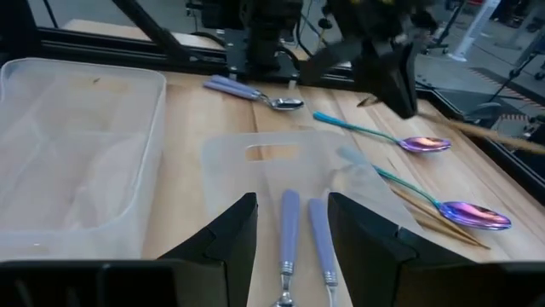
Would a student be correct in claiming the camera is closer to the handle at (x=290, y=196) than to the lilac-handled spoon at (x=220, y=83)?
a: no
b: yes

b

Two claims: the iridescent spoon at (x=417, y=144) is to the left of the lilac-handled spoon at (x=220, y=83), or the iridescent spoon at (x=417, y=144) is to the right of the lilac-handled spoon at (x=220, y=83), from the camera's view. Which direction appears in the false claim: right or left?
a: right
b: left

b

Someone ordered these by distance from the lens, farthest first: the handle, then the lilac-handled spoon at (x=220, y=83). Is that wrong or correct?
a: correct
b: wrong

b

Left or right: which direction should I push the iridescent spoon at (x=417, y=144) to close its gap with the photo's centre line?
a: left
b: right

a

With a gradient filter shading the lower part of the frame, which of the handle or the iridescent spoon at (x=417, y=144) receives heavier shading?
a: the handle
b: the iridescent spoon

a

